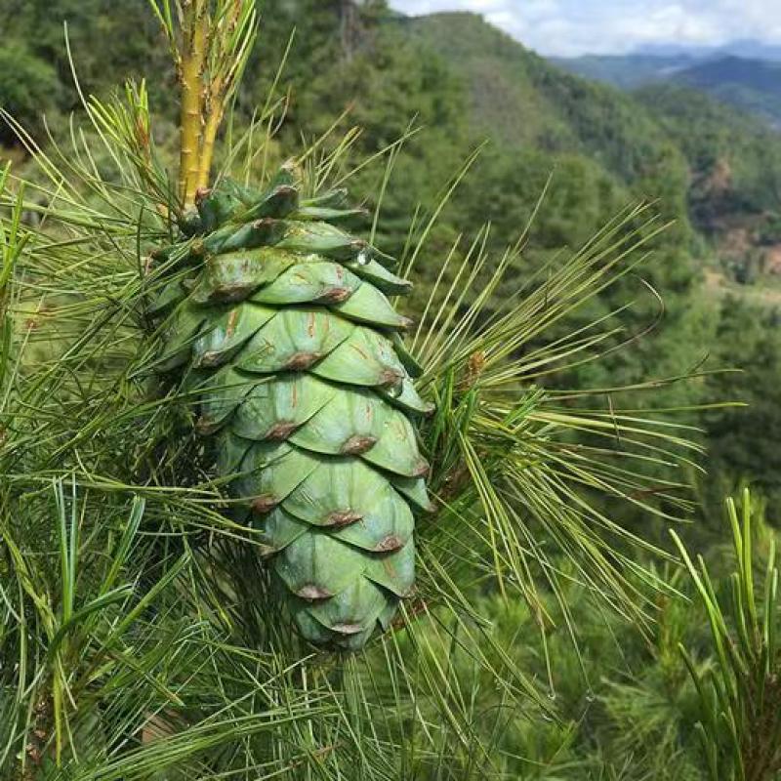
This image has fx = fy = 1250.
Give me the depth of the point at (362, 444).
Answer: about 419 mm
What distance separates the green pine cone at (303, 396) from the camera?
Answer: about 419 mm
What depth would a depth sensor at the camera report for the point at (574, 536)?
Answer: about 422 mm
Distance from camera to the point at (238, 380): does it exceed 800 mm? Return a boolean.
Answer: false
